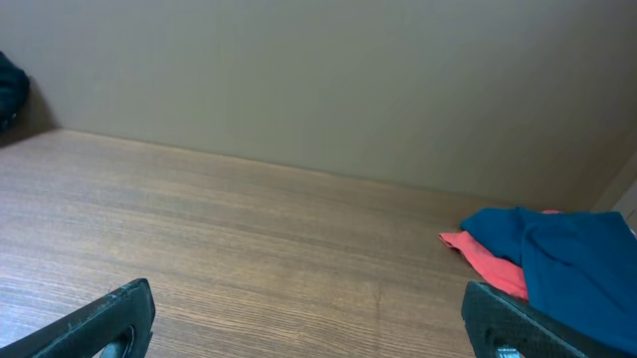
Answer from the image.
- Which is closer to the camera if you compare the plain wall located at (318, 80) and the blue shirt located at (577, 263)? Reply in plain English.
- It looks like the blue shirt is nearer.
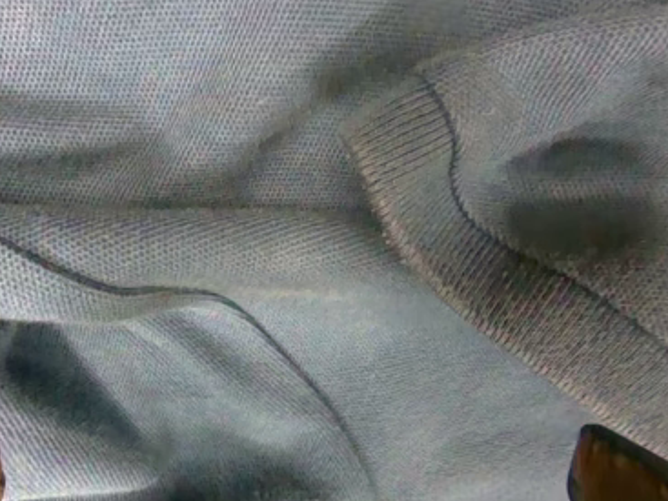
- Which is closer to the camera if you compare the point at (115, 401) and the ribbed hem located at (490, 283)? Reply in plain English.
- It looks like the ribbed hem located at (490, 283) is nearer.
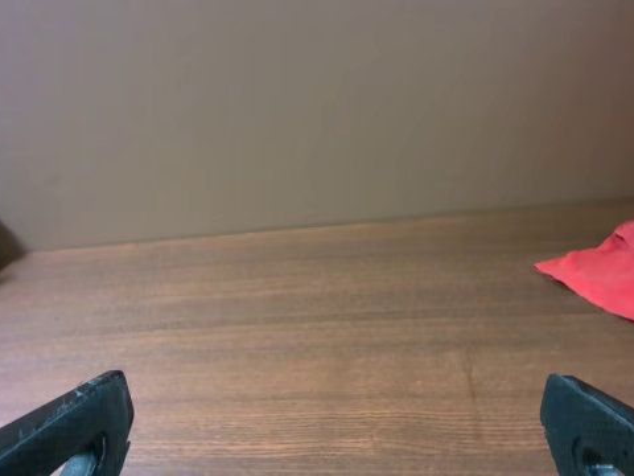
- Which is closer to the camera if you compare the point at (3, 114) and the point at (506, 418)? Reply in plain English.
- It looks like the point at (506, 418) is nearer.
